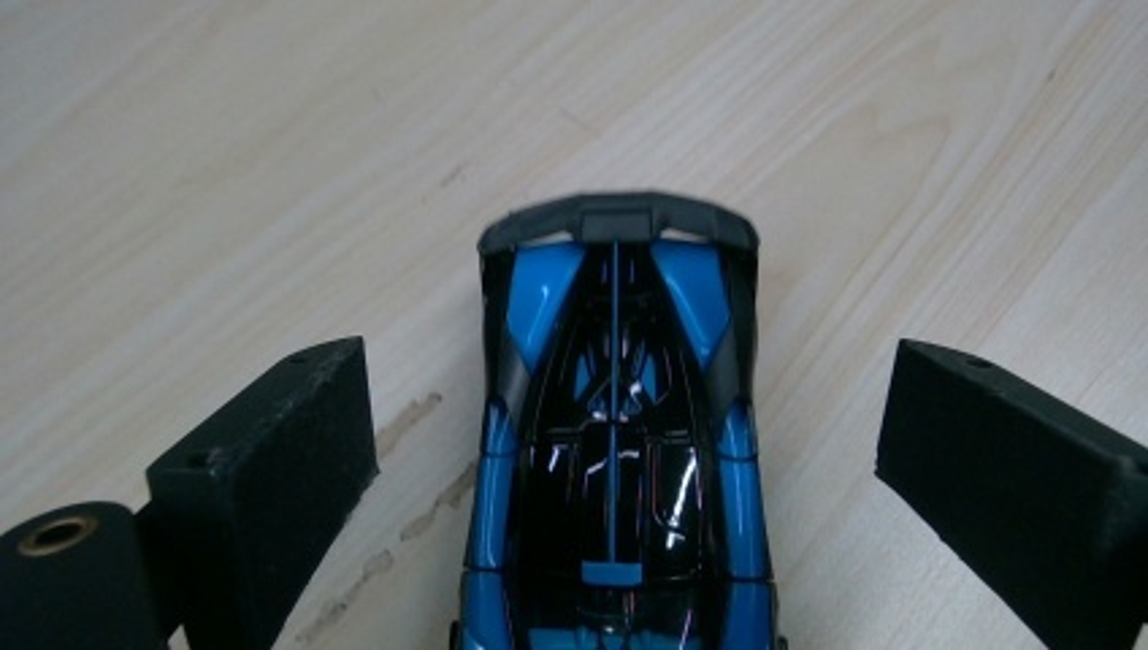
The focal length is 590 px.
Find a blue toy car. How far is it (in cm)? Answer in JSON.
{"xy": [618, 548], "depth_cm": 10.8}
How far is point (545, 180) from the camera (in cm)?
19.4
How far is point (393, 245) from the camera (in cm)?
19.0
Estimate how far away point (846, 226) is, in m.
0.174
